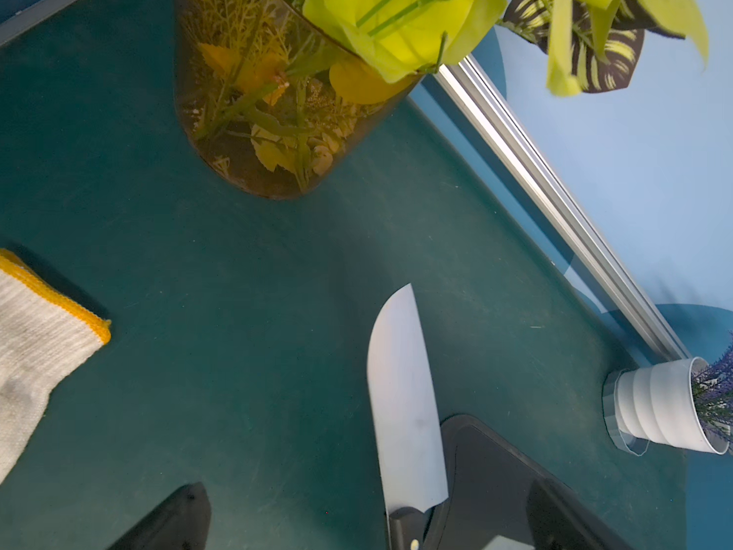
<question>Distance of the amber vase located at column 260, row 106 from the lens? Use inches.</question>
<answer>9.0</answer>
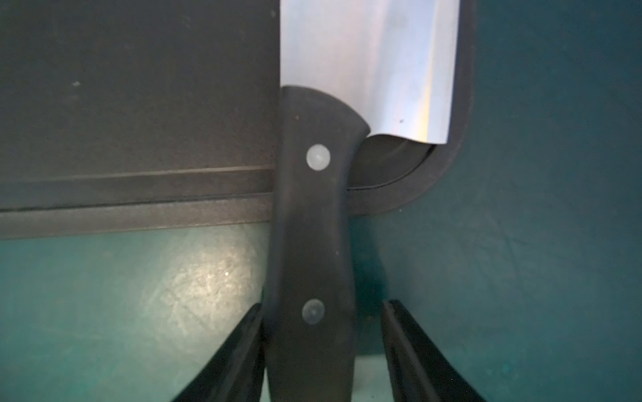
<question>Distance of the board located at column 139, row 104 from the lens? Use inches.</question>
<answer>3.2</answer>
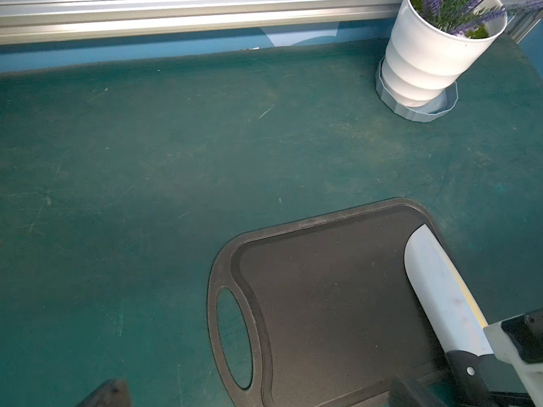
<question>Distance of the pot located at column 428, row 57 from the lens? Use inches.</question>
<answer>14.3</answer>
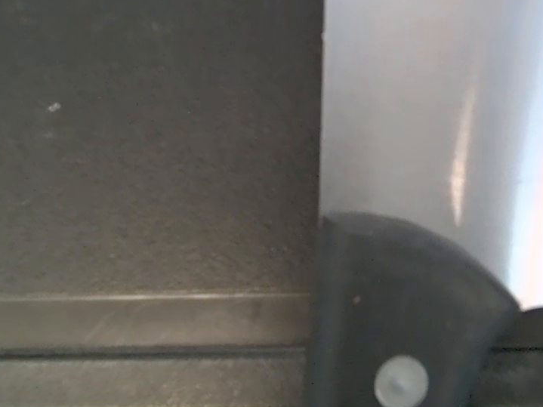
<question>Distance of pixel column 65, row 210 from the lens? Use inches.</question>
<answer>3.8</answer>
